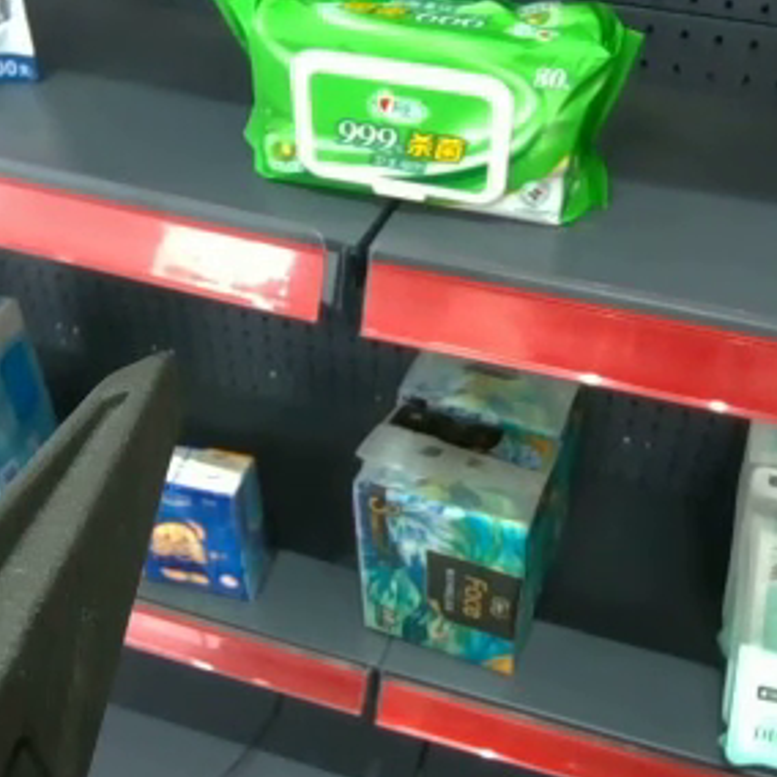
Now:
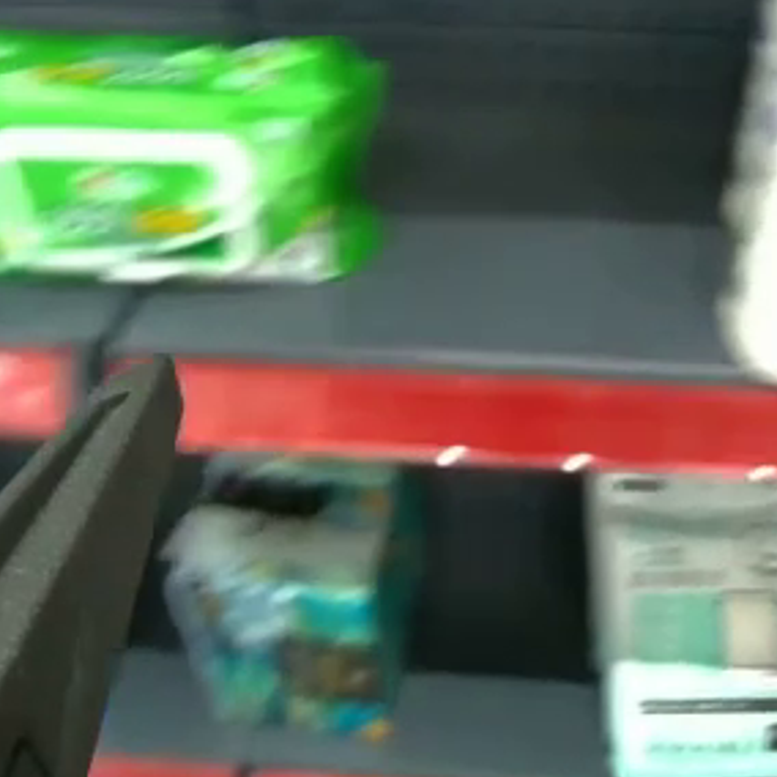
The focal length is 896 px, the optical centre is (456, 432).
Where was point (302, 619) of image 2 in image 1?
[463, 539]
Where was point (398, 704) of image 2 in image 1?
[525, 646]
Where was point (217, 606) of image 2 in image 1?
[390, 513]
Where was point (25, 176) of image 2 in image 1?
[327, 91]
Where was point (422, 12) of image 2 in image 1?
[671, 0]
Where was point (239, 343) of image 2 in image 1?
[479, 262]
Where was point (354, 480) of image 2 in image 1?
[530, 426]
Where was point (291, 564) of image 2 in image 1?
[459, 489]
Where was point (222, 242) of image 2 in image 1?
[480, 173]
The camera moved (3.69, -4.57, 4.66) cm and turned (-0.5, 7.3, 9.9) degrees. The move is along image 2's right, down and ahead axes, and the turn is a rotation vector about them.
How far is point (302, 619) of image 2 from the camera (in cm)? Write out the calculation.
Match in image 1: (463, 539)
Lens distortion: small
With the camera's turn undone = (463, 539) rotated by (0.5, -7.3, -9.9) degrees = (367, 539)
Shift in y = 539 - 619 = -80 px
Pixels from centre = 539 - 432 = 107 px
Depth = (focal length * move down - pixels from centre * move ahead) / shift = (896 * (-4.57) - 107 * 4.66) / (-80) = (-4094.72 - 498.62) / (-80) = -4593.34 / (-80) = 57.4 cm
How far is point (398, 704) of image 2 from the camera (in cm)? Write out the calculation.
Match in image 1: (525, 646)
Lens distortion: small
With the camera's turn undone = (525, 646) rotated by (0.5, -7.3, -9.9) degrees = (446, 632)
Shift in y = 632 - 704 = -72 px
Pixels from centre = 632 - 432 = 200 px
Depth = (focal length * move down - pixels from centre * move ahead) / shift = (896 * (-4.57) - 200 * 4.66) / (-72) = (-4094.72 - 932) / (-72) = -5026.72 / (-72) = 69.8 cm
